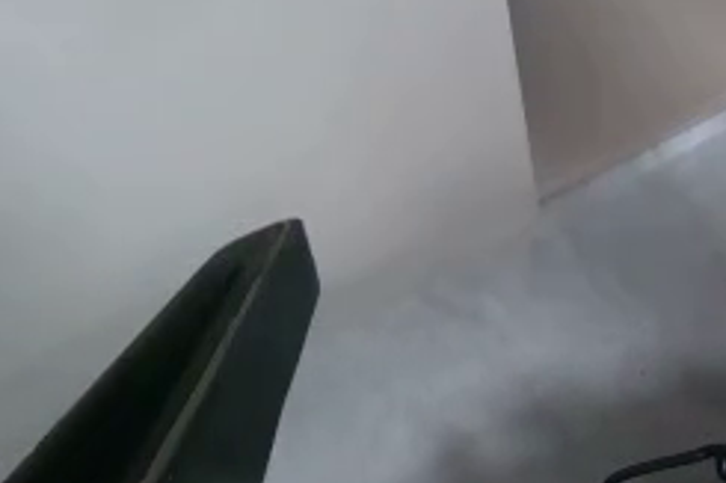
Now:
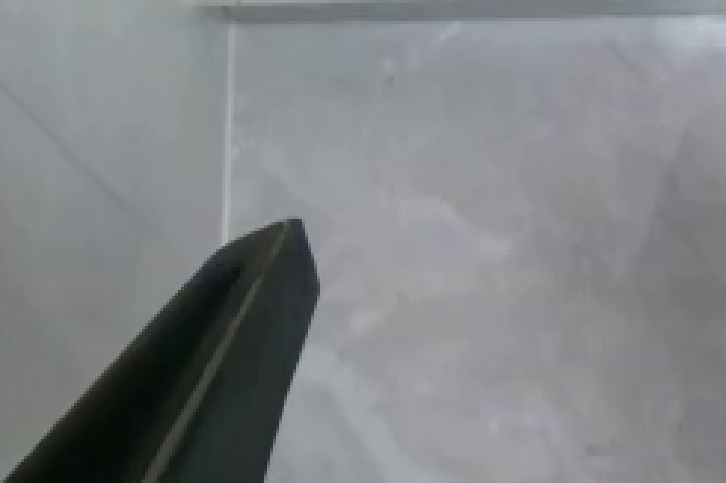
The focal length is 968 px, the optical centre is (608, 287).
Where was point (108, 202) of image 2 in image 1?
out of view
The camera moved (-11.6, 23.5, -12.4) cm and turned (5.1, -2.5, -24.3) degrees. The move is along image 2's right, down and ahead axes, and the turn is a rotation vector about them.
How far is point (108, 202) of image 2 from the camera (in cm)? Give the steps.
Same point in image 1: out of view, so can't triangulate
Estimated depth ≈ 54.4 cm
